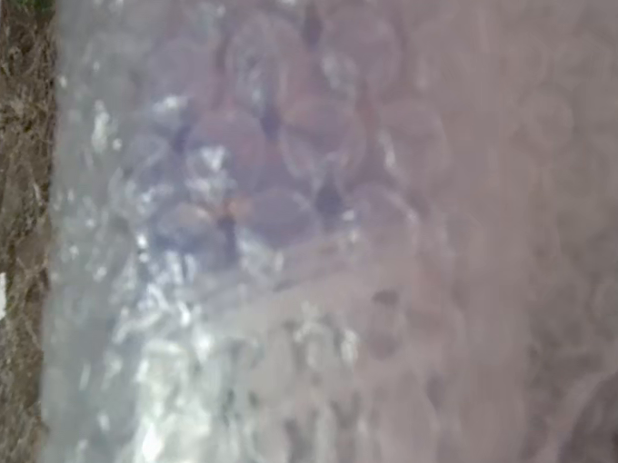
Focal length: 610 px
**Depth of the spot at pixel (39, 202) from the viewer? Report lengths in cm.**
17.6

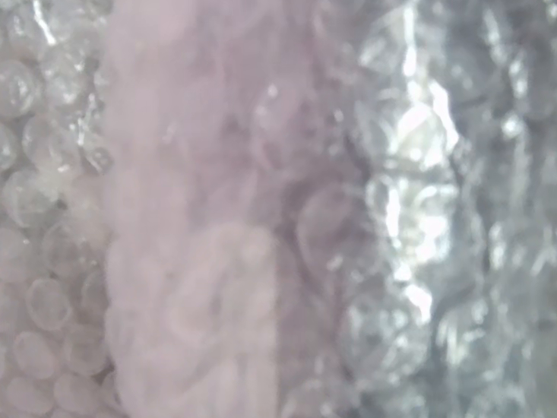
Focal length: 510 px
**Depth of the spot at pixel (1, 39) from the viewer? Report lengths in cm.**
12.4

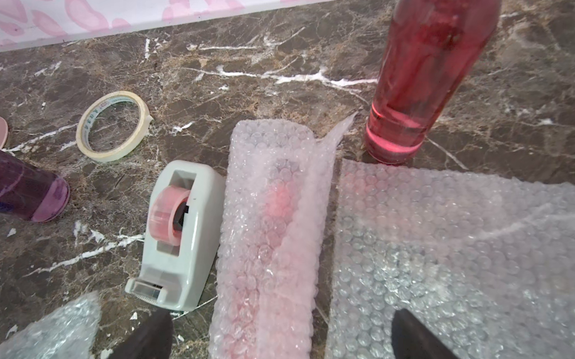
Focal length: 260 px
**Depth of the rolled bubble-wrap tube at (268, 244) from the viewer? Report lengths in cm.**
17.9

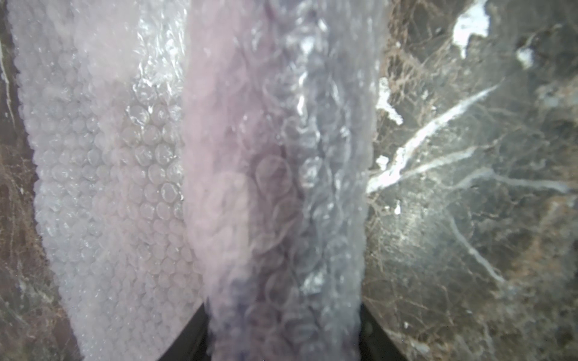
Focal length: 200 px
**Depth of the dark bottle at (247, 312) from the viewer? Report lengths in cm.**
5.9

